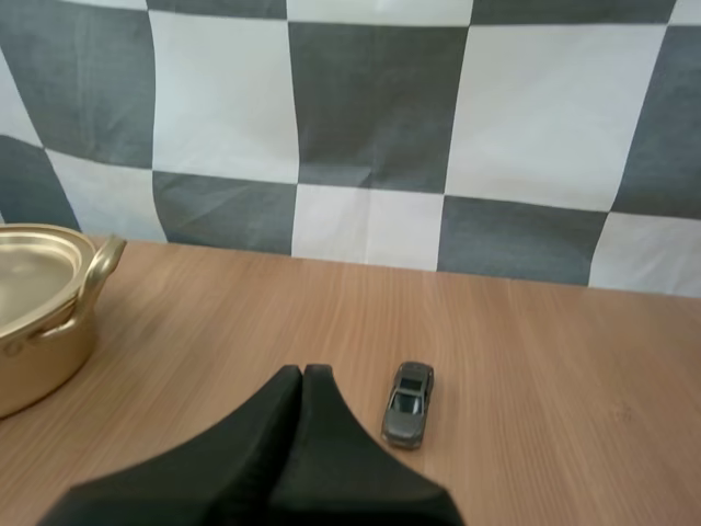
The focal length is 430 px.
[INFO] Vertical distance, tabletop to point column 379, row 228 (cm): 3.5
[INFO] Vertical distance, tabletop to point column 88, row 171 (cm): 6.5
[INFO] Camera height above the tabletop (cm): 23.0
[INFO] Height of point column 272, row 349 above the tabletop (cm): 0.0
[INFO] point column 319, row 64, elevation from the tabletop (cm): 19.0
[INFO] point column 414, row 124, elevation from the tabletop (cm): 14.1
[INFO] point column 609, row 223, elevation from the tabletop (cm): 6.8
